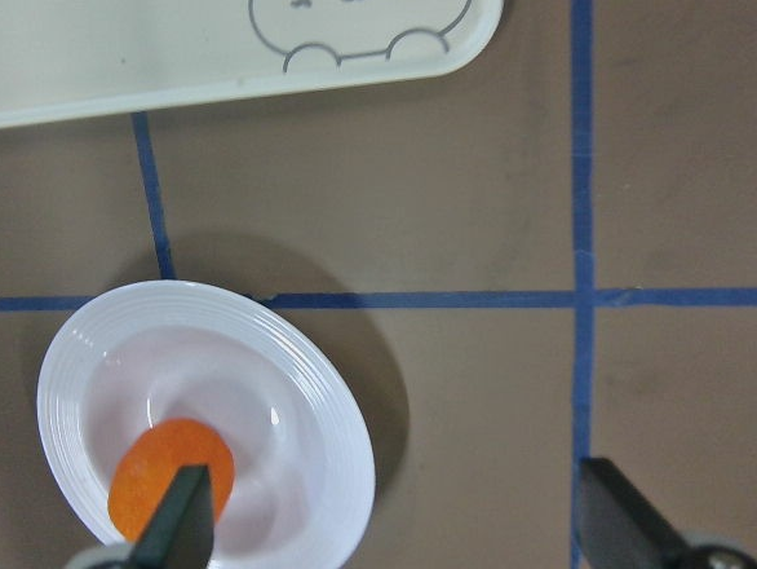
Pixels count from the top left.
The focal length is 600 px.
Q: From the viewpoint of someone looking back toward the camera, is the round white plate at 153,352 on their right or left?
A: right
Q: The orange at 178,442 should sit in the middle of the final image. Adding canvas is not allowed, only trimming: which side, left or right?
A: right
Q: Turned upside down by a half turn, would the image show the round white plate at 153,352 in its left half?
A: no
